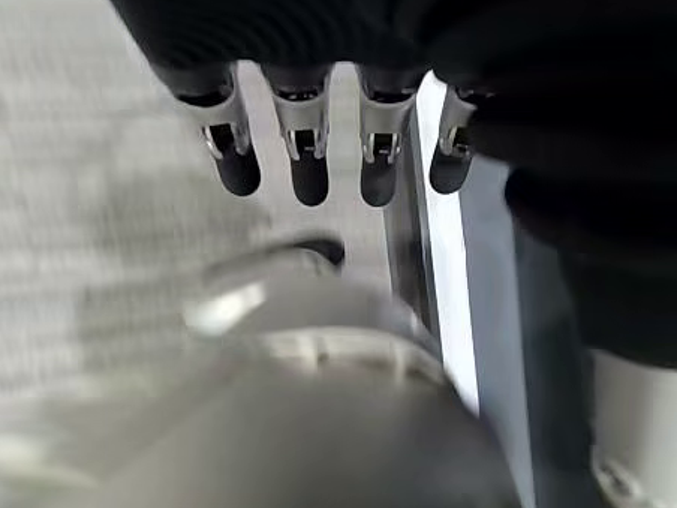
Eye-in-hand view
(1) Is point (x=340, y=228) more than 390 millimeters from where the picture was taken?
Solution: Yes.
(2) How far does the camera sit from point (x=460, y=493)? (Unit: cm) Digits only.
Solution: 13.5
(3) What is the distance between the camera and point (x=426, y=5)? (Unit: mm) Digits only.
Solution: 69
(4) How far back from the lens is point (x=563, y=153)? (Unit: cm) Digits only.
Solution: 6.8
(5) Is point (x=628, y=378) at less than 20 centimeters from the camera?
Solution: Yes.
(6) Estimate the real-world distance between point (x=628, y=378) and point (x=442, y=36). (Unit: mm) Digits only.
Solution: 62
